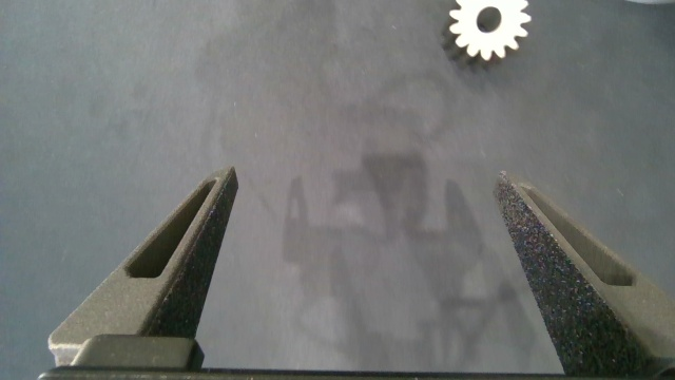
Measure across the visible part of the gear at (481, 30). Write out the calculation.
Real span ~ 4.1 cm
Endpoints: (449, 30), (524, 30)
Span in the image = 524 - 449 = 75 px
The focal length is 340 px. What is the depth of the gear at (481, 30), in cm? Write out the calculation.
Depth = focal length * real span / span in the image = 340 * 4.1 / 75 = 18.6 cm
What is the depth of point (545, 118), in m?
0.214
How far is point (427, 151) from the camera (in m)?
0.223
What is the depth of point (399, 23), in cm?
21.7
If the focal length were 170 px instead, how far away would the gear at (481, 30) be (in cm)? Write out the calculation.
Depth = focal length * real span / span in the image = 170 * 4.1 / 75 = 9.3 cm
